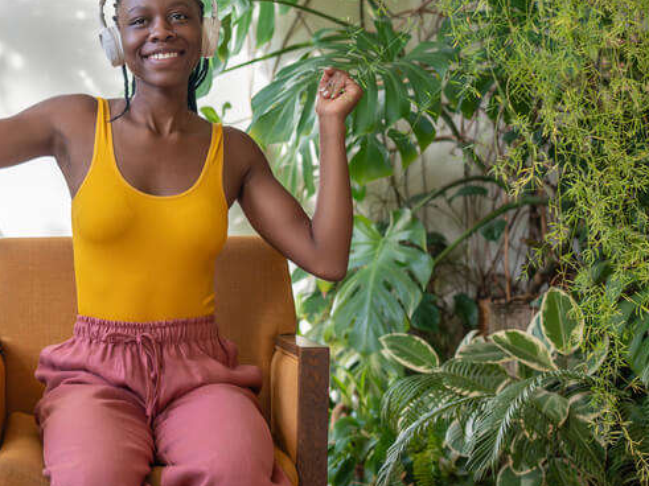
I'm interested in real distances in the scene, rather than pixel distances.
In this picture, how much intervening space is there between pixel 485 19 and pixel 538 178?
2.00 feet

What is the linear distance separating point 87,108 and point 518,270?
1.68 meters

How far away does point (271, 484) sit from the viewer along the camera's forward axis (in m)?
1.84

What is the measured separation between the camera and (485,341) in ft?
9.01

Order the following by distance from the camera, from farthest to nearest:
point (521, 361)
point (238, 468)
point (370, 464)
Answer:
point (370, 464), point (521, 361), point (238, 468)

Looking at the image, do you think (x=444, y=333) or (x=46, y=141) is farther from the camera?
(x=444, y=333)

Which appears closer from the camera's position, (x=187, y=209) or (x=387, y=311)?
(x=187, y=209)

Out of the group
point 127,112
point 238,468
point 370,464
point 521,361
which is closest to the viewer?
point 238,468

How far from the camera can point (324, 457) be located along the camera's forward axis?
6.52ft

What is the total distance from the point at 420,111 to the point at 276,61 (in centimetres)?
92

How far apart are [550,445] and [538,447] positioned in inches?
1.9

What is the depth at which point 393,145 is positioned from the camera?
3447 mm

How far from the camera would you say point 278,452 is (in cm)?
204

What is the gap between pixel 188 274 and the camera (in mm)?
2076

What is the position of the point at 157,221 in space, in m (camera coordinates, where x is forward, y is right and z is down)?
(2.05, -0.27, -0.04)

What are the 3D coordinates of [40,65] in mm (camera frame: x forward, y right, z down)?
(3530, -812, -511)

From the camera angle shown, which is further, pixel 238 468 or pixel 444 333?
pixel 444 333

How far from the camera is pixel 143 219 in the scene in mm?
2046

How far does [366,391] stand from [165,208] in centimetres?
136

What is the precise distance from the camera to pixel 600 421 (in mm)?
2541

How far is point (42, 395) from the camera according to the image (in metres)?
2.17

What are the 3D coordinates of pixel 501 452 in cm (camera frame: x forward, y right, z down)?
(245, 33, 40)

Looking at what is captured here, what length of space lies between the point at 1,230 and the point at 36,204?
5.0 inches
